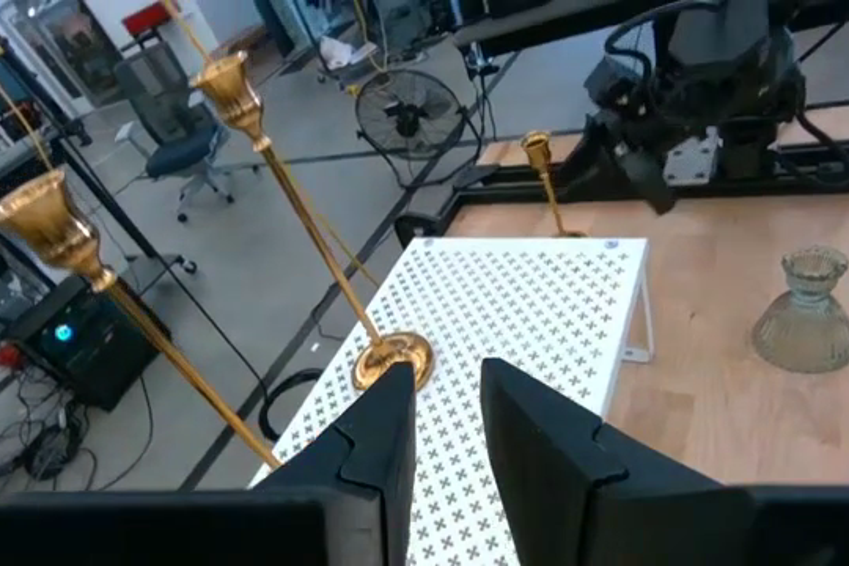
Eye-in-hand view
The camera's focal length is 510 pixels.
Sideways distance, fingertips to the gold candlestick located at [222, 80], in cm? 9.4 to the left
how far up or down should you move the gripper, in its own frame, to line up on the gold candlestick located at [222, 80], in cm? 6.6 up
